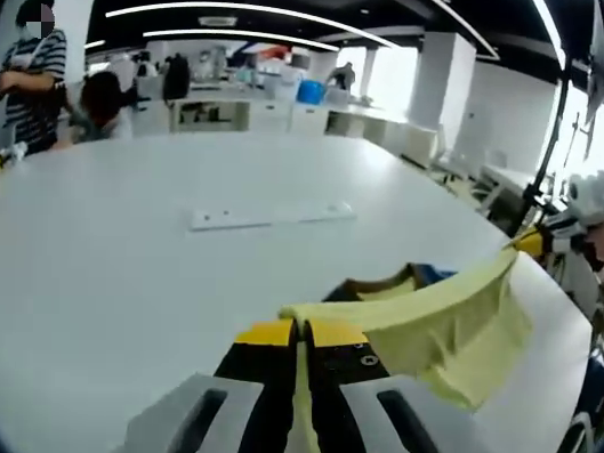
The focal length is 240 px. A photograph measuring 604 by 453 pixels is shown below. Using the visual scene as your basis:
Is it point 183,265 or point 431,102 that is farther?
point 431,102

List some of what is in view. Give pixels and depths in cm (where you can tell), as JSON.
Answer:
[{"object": "stand", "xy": [557, 120]}, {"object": "white table", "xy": [95, 280], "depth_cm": 21.5}, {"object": "pale yellow garment", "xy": [437, 314]}, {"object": "striped shirt", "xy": [34, 111]}, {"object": "flat white panel", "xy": [271, 217], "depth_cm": 39.6}]

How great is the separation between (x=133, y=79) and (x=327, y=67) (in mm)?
5198

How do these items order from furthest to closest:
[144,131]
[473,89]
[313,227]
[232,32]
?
[232,32]
[473,89]
[144,131]
[313,227]

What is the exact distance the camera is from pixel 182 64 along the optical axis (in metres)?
1.508

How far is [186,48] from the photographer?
4.084 metres

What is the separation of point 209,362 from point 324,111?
7.907 feet

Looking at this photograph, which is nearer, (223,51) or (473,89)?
(473,89)

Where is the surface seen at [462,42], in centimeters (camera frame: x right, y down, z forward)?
(264.1, -293.9, 239.9)

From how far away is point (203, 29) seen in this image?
4021 millimetres

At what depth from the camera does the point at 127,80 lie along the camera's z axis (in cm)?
136.7

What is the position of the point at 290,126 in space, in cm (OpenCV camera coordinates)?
(-10.7, -95.2, 216.7)

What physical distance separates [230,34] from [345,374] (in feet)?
21.749

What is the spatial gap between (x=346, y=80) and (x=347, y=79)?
33mm

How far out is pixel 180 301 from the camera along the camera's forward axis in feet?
0.761

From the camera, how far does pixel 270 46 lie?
475.1 centimetres

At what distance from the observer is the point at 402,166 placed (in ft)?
2.636

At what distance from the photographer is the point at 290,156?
2.201ft
